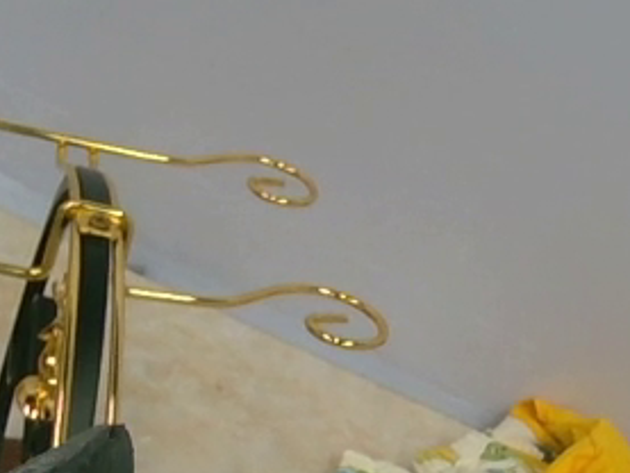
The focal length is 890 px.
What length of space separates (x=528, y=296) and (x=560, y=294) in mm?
26

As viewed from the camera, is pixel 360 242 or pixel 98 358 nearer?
pixel 98 358

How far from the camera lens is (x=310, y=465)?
66.9 cm

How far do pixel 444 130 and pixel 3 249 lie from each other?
356mm

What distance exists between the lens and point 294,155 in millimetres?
719

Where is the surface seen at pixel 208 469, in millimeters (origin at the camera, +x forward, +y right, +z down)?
(630, -75, 165)

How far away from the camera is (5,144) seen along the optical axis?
774 mm

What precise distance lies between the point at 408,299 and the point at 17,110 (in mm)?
354

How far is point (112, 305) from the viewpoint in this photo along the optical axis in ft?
1.00

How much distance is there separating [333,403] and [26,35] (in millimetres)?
374

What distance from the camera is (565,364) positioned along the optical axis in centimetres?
75.9

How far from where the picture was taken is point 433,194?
0.71 m

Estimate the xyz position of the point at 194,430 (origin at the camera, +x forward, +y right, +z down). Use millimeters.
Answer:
(654, -87, 143)

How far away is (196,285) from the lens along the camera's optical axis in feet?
2.60

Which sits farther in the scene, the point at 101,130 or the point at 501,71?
the point at 101,130

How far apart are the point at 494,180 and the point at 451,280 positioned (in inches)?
3.92

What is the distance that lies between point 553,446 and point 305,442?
0.723ft

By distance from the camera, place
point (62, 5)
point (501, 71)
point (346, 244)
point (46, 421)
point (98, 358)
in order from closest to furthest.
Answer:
1. point (98, 358)
2. point (46, 421)
3. point (501, 71)
4. point (62, 5)
5. point (346, 244)

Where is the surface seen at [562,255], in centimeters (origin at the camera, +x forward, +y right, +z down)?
(70.7, 20.1, 1.5)

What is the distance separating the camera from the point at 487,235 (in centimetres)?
71.5

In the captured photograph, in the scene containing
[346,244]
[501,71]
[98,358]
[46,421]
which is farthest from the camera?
[346,244]

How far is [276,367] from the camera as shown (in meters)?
0.74

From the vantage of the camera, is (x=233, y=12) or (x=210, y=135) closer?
(x=233, y=12)
